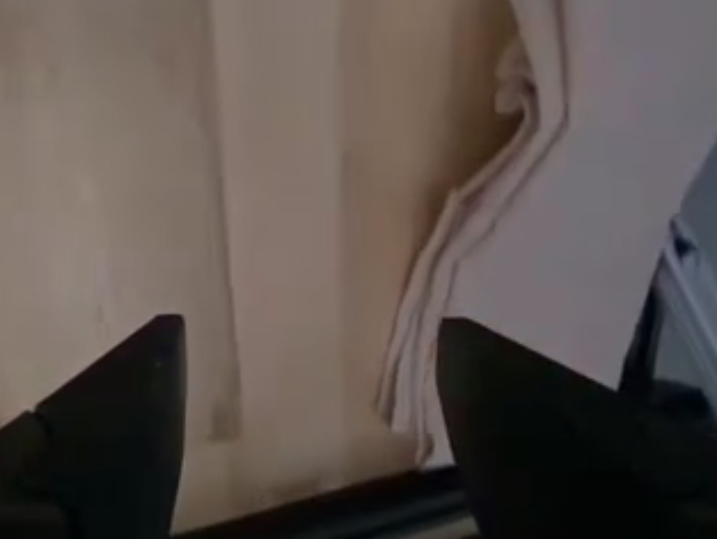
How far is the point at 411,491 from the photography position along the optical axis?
0.358 meters

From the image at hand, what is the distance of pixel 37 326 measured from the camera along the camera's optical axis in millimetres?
259

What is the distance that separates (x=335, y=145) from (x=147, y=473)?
0.216 meters

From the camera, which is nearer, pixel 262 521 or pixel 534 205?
pixel 534 205

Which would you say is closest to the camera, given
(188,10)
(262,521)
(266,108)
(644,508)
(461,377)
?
(644,508)

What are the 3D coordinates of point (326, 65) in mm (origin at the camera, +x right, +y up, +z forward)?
(-12, 75, 269)

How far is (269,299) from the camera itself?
29.7cm

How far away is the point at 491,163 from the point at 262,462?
0.160 m

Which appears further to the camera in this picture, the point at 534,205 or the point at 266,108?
the point at 534,205

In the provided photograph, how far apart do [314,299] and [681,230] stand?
0.181m

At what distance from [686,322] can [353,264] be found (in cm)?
16.6

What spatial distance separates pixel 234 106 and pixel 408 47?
7.1 centimetres

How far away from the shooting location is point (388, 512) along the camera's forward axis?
351 mm

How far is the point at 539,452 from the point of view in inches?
3.25

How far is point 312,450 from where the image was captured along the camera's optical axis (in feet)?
1.106

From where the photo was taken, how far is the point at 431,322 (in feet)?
1.060

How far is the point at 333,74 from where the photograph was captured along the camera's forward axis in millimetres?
271

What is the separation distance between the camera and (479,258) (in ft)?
1.016

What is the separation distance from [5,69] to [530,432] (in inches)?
8.11

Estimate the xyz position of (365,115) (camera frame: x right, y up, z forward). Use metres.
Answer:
(0.002, 0.059, 0.284)

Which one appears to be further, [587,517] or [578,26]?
[578,26]

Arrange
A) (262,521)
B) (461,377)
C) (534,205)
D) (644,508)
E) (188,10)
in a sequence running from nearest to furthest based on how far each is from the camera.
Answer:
(644,508) → (461,377) → (188,10) → (534,205) → (262,521)

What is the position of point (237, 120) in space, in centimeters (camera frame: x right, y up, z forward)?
(-4.4, 5.4, 26.2)
